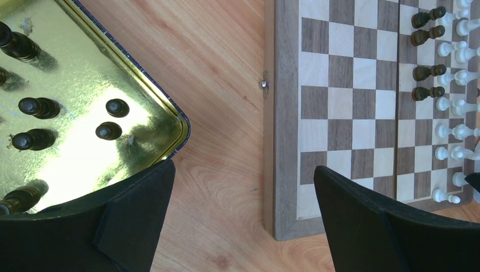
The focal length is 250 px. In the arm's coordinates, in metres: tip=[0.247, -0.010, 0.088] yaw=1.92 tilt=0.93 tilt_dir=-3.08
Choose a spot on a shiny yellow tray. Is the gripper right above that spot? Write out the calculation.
Shiny yellow tray: pixel (90, 73)
Going straight down, the gripper lands at: (212, 158)
Error right in the picture ≈ -0.098 m
Error up in the picture ≈ 0.065 m
Picture right, in the arm's axes = (cos(yaw), sin(yaw)) = (cos(1.92), sin(1.92)) = (-0.342, 0.940)
Picture up, in the arm's axes = (-sin(yaw), cos(yaw)) = (-0.940, -0.342)
Move = error right × picture right + error up × picture up = -0.098 × (-0.342, 0.940) + 0.065 × (-0.940, -0.342) = (-0.028, -0.114) m
Goal = tip + move = (0.247, -0.010) + (-0.028, -0.114) = (0.219, -0.124) m
Distance to move = √((-0.028)² + (-0.114)²) = 0.117 m
Lined up (within 0.02 m)? 0.117 ≥ 0.02, so no
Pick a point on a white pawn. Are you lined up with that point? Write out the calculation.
White pawn: pixel (440, 196)
Going straight down, the gripper lands at: (212, 158)
Error right in the picture ≈ 0.269 m
Error up in the picture ≈ -0.046 m
Picture right, in the arm's axes = (cos(yaw), sin(yaw)) = (cos(1.92), sin(1.92)) = (-0.342, 0.940)
Picture up, in the arm's axes = (-sin(yaw), cos(yaw)) = (-0.940, -0.342)
Move = error right × picture right + error up × picture up = 0.269 × (-0.342, 0.940) + (-0.046) × (-0.940, -0.342) = (-0.049, 0.269) m
Goal = tip + move = (0.247, -0.010) + (-0.049, 0.269) = (0.198, 0.259) m
Distance to move = √((-0.049)² + 0.269²) = 0.273 m
Lined up (within 0.02 m)? 0.273 ≥ 0.02, so no
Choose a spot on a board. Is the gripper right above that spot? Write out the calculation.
Board: pixel (342, 122)
Going straight down, the gripper lands at: (212, 158)
Error right in the picture ≈ 0.124 m
Error up in the picture ≈ 0.037 m
Picture right, in the arm's axes = (cos(yaw), sin(yaw)) = (cos(1.92), sin(1.92)) = (-0.342, 0.940)
Picture up, in the arm's axes = (-sin(yaw), cos(yaw)) = (-0.940, -0.342)
Move = error right × picture right + error up × picture up = 0.124 × (-0.342, 0.940) + 0.037 × (-0.940, -0.342) = (-0.077, 0.104) m
Goal = tip + move = (0.247, -0.010) + (-0.077, 0.104) = (0.170, 0.094) m
Distance to move = √((-0.077)² + 0.104²) = 0.129 m
Lined up (within 0.02 m)? 0.129 ≥ 0.02, so no
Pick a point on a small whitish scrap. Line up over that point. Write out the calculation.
Small whitish scrap: pixel (27, 25)
Going straight down, the gripper lands at: (212, 158)
Error right in the picture ≈ -0.137 m
Error up in the picture ≈ 0.095 m
Picture right, in the arm's axes = (cos(yaw), sin(yaw)) = (cos(1.92), sin(1.92)) = (-0.342, 0.940)
Picture up, in the arm's axes = (-sin(yaw), cos(yaw)) = (-0.940, -0.342)
Move = error right × picture right + error up × picture up = -0.137 × (-0.342, 0.940) + 0.095 × (-0.940, -0.342) = (-0.042, -0.161) m
Goal = tip + move = (0.247, -0.010) + (-0.042, -0.161) = (0.205, -0.171) m
Distance to move = √((-0.042)² + (-0.161)²) = 0.166 m
Lined up to begin with (within 0.02 m)? 0.166 ≥ 0.02, so no
